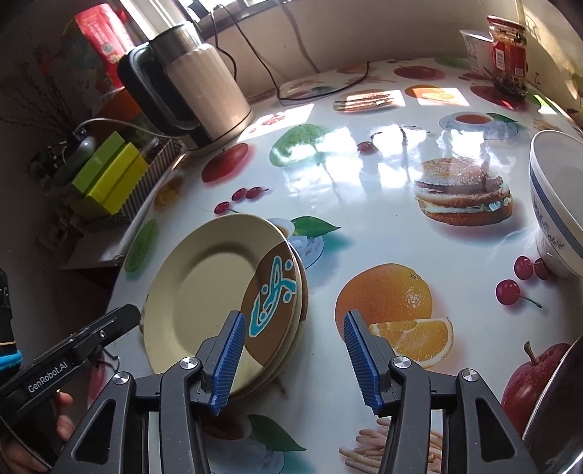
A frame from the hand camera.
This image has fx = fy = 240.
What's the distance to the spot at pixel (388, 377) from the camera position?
6.5 cm.
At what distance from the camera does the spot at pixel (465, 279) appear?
12.7 cm.
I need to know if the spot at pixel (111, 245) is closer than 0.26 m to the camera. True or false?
False.
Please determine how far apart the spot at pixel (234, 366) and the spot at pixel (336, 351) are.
7.7 cm.
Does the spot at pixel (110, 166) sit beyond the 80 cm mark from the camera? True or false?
False.
